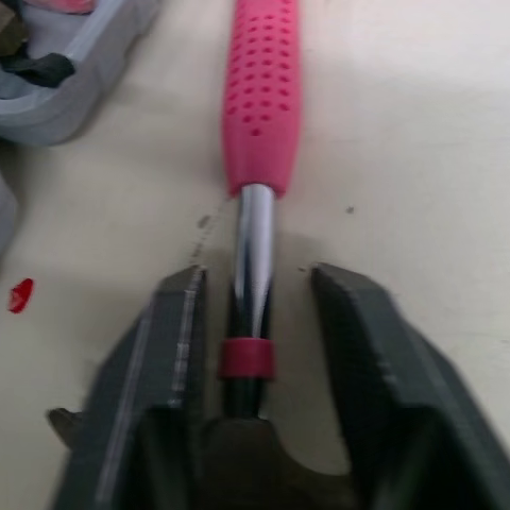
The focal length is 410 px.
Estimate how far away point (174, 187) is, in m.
0.112
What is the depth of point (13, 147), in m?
0.119
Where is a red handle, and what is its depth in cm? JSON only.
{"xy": [261, 114], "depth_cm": 10.6}
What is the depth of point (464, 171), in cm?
11.1
